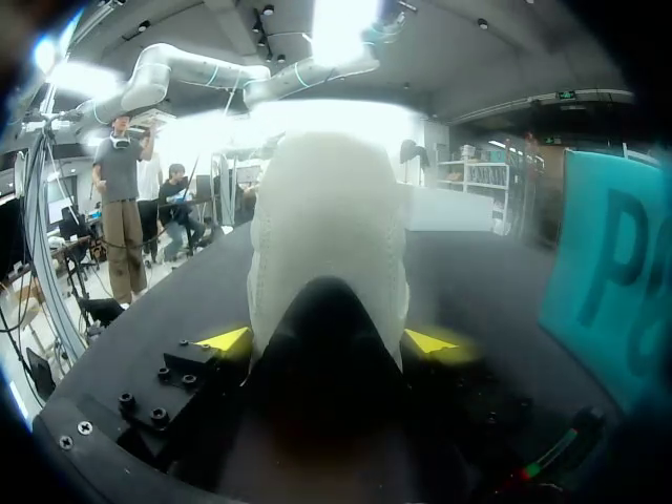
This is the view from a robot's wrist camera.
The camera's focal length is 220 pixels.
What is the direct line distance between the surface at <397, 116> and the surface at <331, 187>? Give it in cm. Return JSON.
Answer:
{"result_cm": 513.7}
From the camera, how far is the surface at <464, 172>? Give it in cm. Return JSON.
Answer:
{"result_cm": 347.1}
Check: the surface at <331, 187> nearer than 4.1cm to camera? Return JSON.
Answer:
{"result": false}
